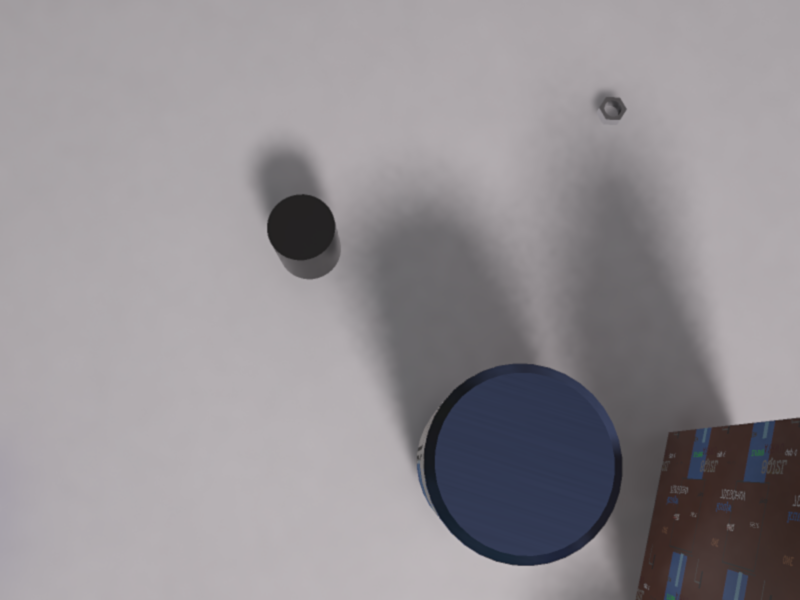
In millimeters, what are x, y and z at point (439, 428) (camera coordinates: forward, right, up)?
(312, 15, -48)

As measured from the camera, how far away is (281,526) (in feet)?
1.35

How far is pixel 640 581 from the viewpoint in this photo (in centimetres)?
40.4

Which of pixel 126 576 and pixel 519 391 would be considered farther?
pixel 126 576

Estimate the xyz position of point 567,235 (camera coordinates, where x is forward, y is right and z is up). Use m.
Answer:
(0.439, 0.087, 0.034)

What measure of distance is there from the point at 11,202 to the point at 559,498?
1.046 ft

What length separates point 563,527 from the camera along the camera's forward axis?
0.30 meters

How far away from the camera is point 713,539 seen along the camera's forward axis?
0.33 metres

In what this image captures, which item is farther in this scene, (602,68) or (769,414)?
(602,68)

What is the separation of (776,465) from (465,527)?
0.361 ft

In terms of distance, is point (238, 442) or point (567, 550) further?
point (238, 442)

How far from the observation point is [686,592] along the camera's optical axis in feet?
1.12

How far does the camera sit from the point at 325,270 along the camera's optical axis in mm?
426

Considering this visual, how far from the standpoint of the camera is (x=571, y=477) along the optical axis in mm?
308

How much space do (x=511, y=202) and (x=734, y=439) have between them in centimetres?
16.9

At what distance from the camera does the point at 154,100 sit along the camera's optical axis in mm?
452

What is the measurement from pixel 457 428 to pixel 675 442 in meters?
0.15
